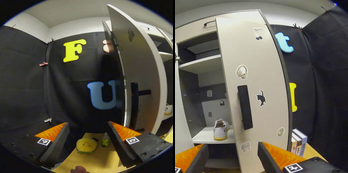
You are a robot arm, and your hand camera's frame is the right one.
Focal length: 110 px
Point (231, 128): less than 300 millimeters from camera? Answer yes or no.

no

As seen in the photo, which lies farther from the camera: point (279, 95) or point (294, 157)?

point (279, 95)

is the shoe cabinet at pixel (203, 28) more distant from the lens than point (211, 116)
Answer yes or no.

no

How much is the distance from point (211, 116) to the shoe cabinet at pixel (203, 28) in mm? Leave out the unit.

663

